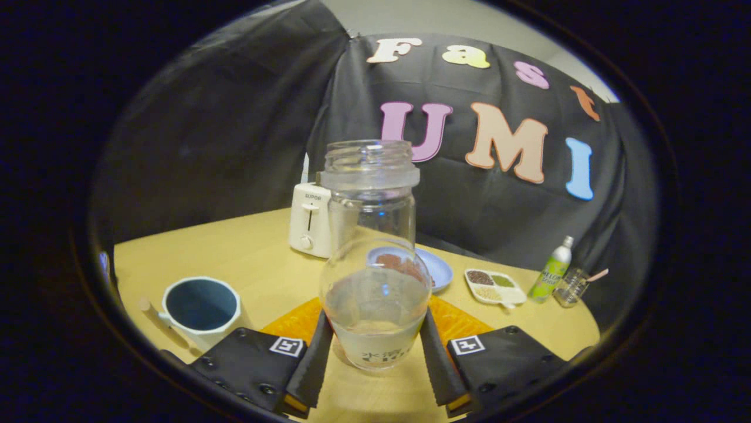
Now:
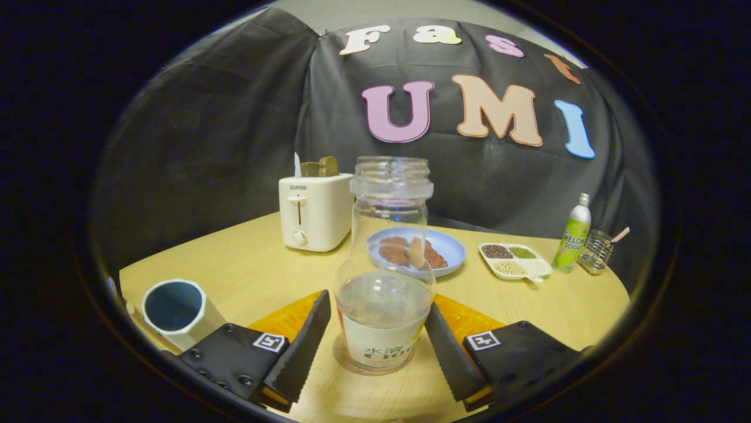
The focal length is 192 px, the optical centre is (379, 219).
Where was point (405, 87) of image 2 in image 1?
[424, 107]
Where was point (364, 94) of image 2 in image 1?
[382, 107]
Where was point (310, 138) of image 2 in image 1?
[322, 143]
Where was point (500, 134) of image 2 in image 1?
[504, 167]
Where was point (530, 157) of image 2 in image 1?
[528, 193]
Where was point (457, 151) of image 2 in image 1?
[461, 178]
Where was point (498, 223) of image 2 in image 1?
[486, 251]
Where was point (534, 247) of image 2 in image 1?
[514, 277]
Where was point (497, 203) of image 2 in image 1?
[489, 231]
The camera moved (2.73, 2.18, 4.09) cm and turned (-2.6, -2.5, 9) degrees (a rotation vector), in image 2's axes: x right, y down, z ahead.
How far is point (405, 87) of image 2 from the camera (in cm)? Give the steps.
In image 1: (424, 107)
Lens distortion: too large to triangulate
Depth by eye ≈ 62.3 cm
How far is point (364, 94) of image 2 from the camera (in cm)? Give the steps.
In image 1: (382, 107)
Lens distortion: too large to triangulate
Depth by eye ≈ 70.2 cm
